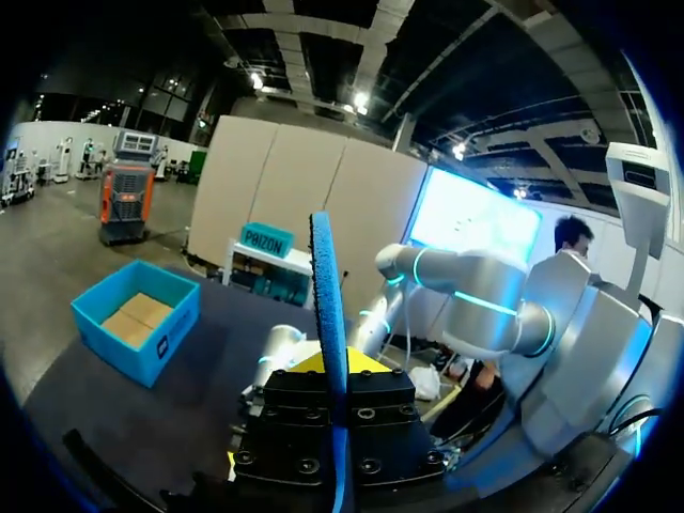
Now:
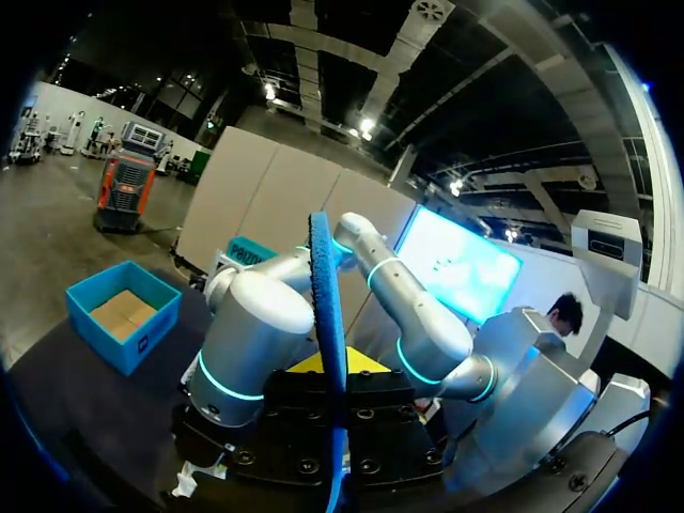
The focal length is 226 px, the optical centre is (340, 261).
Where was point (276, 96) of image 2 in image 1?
[264, 84]
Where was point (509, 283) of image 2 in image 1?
[532, 238]
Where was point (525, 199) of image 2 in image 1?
[530, 157]
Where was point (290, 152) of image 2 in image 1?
[290, 131]
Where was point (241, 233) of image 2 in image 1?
[252, 219]
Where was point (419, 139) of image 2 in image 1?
[415, 107]
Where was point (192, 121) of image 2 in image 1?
[183, 123]
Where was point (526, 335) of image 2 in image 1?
[577, 276]
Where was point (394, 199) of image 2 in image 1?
[405, 163]
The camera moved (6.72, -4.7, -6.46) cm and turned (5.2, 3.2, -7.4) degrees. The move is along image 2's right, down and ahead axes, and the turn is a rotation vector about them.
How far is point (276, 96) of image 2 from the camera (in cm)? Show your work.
Same point in image 1: (264, 84)
Lens distortion: too large to triangulate
Depth ~ 581.0 cm
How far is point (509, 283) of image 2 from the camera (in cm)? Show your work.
Same point in image 1: (532, 238)
Lens distortion: too large to triangulate
Depth ~ 145.9 cm
